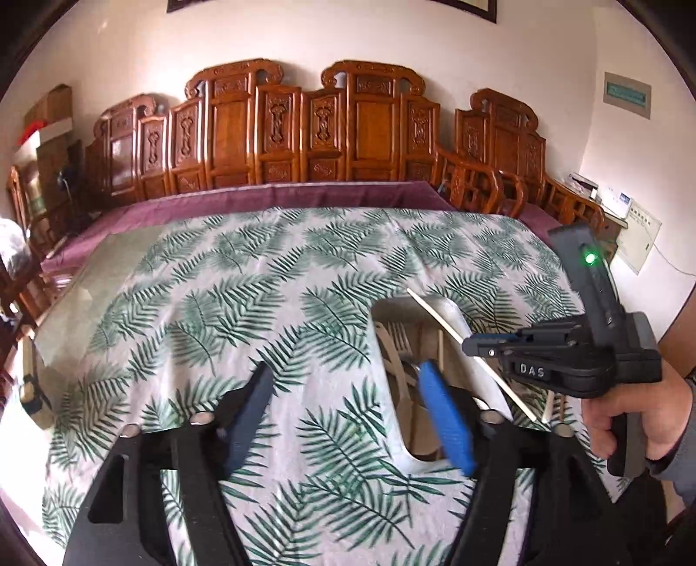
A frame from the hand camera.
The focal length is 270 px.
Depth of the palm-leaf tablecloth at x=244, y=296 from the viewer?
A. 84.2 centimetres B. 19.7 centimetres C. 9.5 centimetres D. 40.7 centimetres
D
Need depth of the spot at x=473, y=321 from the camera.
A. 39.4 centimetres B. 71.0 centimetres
A
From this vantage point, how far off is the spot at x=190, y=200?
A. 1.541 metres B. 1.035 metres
B
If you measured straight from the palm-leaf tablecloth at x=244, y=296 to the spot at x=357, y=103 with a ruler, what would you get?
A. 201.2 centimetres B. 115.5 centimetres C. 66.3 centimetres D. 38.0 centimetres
B
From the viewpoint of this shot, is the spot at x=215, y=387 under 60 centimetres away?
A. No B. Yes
B
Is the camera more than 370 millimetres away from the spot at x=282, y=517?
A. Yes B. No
B
